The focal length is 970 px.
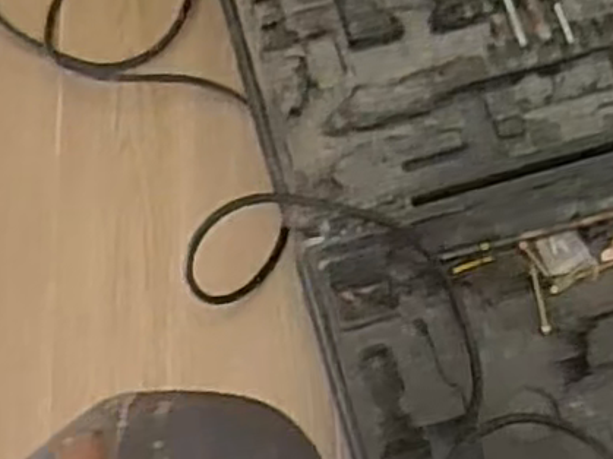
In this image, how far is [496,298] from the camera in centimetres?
68.4

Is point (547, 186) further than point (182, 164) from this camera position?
No

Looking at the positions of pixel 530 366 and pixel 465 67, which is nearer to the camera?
pixel 530 366

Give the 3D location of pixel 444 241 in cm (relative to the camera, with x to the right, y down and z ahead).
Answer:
(9.8, 0.9, 68.1)

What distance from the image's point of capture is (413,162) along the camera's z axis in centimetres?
71.7

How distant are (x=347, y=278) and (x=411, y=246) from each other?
0.052 m

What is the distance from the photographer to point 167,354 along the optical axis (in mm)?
705

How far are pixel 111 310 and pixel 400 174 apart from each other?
235mm

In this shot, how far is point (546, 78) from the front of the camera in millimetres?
741

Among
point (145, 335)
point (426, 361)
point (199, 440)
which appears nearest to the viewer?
point (199, 440)

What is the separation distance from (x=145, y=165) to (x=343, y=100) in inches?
6.40

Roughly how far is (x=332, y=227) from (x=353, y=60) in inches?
6.37

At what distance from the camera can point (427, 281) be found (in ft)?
2.231

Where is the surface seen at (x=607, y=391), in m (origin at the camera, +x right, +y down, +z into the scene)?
(0.210, 0.113, 0.664)

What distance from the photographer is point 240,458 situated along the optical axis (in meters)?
0.332

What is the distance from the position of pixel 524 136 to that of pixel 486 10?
10.5cm

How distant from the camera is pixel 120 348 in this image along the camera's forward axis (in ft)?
2.331

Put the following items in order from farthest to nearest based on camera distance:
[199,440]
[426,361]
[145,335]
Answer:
[145,335] → [426,361] → [199,440]

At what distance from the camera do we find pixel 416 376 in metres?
0.636

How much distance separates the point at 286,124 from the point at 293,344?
16.3cm

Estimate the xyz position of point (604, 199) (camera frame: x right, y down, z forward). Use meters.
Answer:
(0.218, -0.022, 0.694)

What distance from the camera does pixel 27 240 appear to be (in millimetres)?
747
